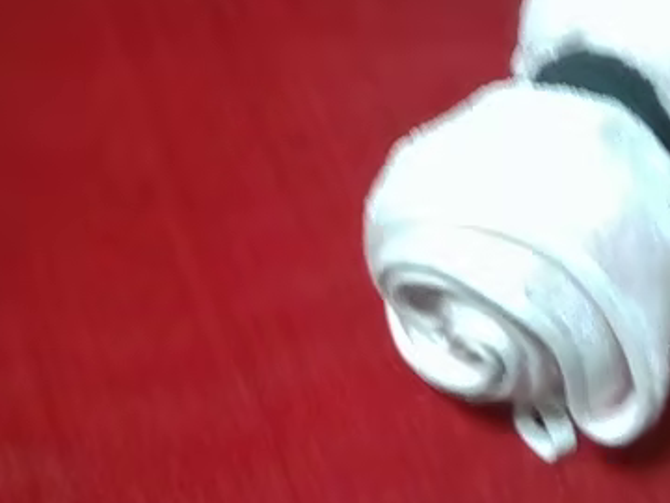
Find the depth of the spot at (522, 339).
32.6cm

camera distance: the spot at (233, 230) less than the spot at (468, 194)? (Y/N)
N

Work out how far the spot at (382, 390) is from the camera's viewpoint.
38.0cm

How far apart are the spot at (622, 159) and the spot at (468, 194) in real space, point to point?
4.8cm

How much distance lies between the spot at (231, 403) and the spot at (522, 339), point to point?
10.5cm

Depth to the spot at (231, 403), please.
37.7cm

Work out how far the spot at (622, 159) is from the camera's viewpoint.
33.2cm

How far is the spot at (663, 120) from where the picture was taken?
35.4cm

